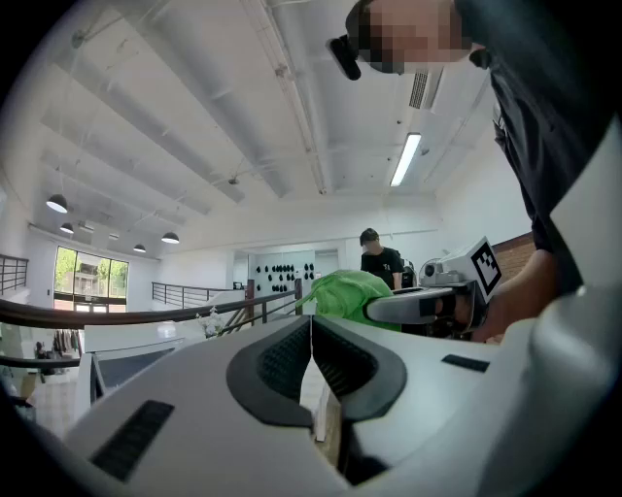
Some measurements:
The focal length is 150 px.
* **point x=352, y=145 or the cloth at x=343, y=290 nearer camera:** cloth at x=343, y=290
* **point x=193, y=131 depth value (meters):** 1.86
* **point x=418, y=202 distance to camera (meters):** 3.23
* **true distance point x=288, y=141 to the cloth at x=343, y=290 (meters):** 3.02
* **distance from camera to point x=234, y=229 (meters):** 4.13
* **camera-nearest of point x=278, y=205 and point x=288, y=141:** point x=288, y=141
